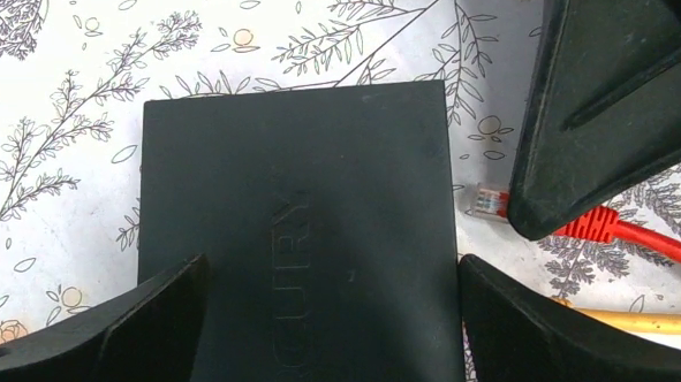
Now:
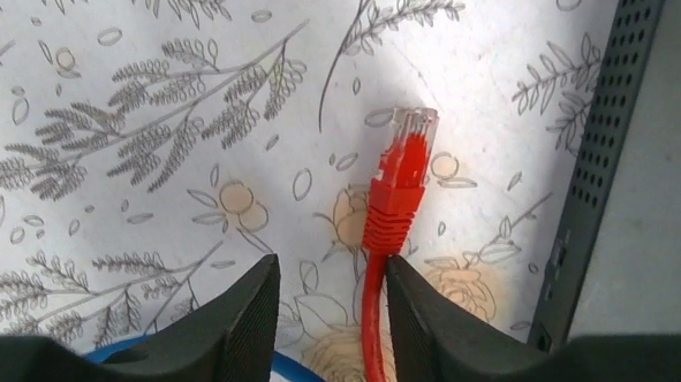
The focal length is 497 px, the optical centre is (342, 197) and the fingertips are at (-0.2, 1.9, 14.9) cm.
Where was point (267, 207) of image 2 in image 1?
out of view
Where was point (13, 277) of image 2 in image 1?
out of view
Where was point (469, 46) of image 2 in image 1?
[84, 207]
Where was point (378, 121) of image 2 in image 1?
[23, 268]
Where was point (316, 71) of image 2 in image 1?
out of view
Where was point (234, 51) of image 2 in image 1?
out of view
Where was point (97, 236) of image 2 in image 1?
out of view
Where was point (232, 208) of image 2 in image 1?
out of view
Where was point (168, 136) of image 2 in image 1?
out of view
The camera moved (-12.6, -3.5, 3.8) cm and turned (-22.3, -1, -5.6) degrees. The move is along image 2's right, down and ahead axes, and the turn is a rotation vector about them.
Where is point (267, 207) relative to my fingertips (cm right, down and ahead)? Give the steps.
In image 1: out of view, so can't triangulate
Depth ≈ 15.4 cm
Right of the camera = (x − centre x) × depth / focal length = (267 − 342) × 15.4 / 497 = -2.3 cm
Down from the camera = (y − centre y) × depth / focal length = (207 − 197) × 15.4 / 497 = 0.3 cm
From the fingertips = (right, down, depth) − fingertips = (-2.3, 0.3, 15.4) − (-0.2, 1.9, 14.9) = (-2.1, -1.6, 0.5) cm
Would closing now pinch that exact spot? maybe
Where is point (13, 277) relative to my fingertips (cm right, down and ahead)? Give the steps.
In image 1: out of view, so can't triangulate
Depth ≈ 17.0 cm
Right of the camera ≈ -11.4 cm
Down from the camera ≈ 2.8 cm
From the fingertips = (right, down, depth) − fingertips = (-11.4, 2.8, 17.0) − (-0.2, 1.9, 14.9) = (-11.2, 0.9, 2.1) cm
Would closing now pinch that exact spot? no
